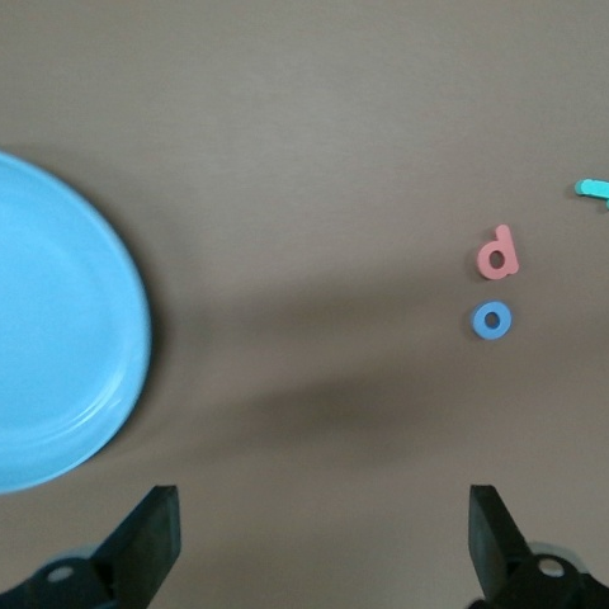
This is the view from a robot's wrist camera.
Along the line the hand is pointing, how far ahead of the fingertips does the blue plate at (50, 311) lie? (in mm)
Around 129 mm forward.
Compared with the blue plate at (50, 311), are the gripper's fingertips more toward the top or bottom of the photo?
The gripper's fingertips are closer to the bottom edge than the blue plate at (50, 311).
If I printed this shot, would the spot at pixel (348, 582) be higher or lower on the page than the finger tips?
In the shot, the spot at pixel (348, 582) appears lower than the finger tips.
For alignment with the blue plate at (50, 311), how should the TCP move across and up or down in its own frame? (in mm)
Go 171 mm to the left and 50 mm up.
